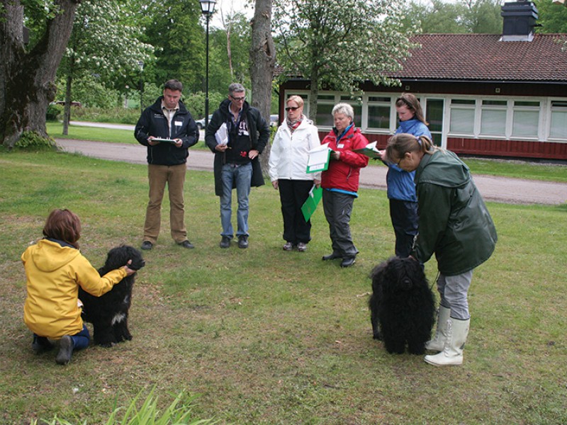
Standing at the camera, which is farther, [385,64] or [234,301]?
[385,64]

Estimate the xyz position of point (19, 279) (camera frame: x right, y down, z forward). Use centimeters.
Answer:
(-289, 73, 658)

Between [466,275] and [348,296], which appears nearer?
[466,275]

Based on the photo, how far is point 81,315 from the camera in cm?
483

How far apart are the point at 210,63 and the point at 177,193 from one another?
5659cm

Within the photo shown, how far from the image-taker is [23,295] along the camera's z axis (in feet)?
20.0

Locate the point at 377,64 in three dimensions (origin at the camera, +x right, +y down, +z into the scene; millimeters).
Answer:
(4155, -6568, 26568)

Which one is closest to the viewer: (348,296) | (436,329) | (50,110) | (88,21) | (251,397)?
(251,397)

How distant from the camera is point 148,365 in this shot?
15.1 ft

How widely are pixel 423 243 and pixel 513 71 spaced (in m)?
27.0

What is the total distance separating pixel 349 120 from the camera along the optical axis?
7.29 meters

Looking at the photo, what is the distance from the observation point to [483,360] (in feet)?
16.1

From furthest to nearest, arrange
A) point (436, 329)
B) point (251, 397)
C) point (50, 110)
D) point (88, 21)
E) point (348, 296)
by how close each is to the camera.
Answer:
1. point (50, 110)
2. point (88, 21)
3. point (348, 296)
4. point (436, 329)
5. point (251, 397)

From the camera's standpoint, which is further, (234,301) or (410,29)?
(410,29)

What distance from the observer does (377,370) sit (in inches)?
184

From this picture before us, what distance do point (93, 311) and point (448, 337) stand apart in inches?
112

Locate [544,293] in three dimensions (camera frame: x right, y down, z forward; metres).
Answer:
(2.94, 0.91, 6.77)

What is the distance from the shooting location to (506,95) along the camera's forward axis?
95.3 ft

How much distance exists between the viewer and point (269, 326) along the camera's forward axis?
553cm

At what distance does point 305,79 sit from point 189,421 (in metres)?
28.1

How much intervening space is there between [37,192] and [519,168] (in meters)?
20.7

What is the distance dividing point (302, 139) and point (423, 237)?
3.62 meters

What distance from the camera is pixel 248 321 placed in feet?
18.4
